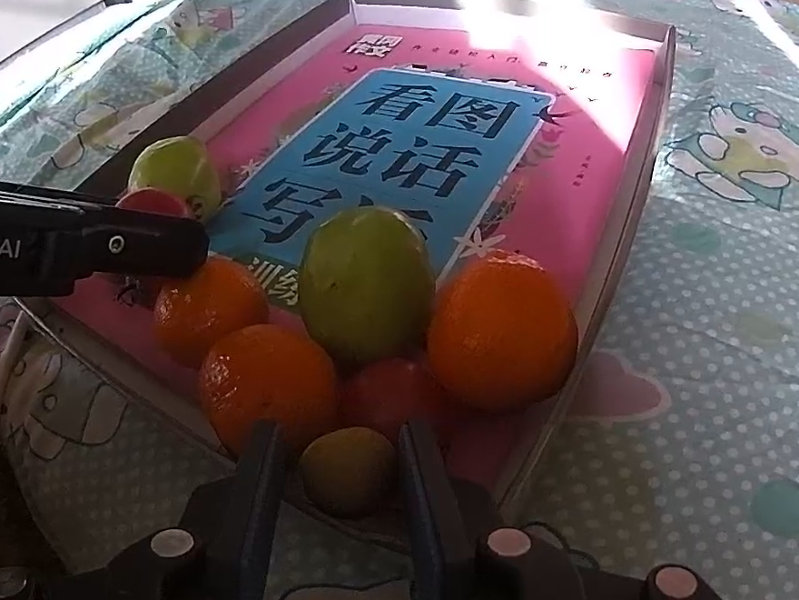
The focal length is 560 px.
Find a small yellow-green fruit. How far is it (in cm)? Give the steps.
Position in the image: (349, 470)
Endpoints: (336, 431), (364, 515)
Span in pixels = √((364 - 336)² + (515 - 431)²) = 89 px
Real span ≈ 2.0 cm
Distance = focal length × real span / span in pixels = 560 × 2.0 / 89 = 12.6 cm
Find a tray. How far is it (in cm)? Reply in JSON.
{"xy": [624, 238], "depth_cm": 15.7}
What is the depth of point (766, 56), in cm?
28.8
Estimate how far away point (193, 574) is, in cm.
7.3
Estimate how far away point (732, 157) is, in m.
0.22
